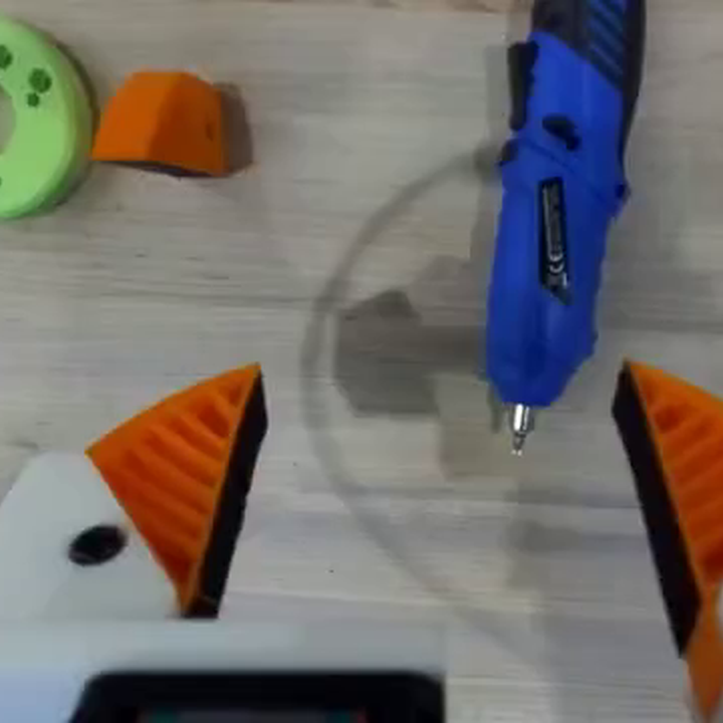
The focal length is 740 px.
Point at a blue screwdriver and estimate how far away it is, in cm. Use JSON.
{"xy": [575, 63], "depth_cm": 28.9}
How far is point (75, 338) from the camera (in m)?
0.354
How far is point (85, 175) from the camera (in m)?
0.339
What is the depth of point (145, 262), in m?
0.346
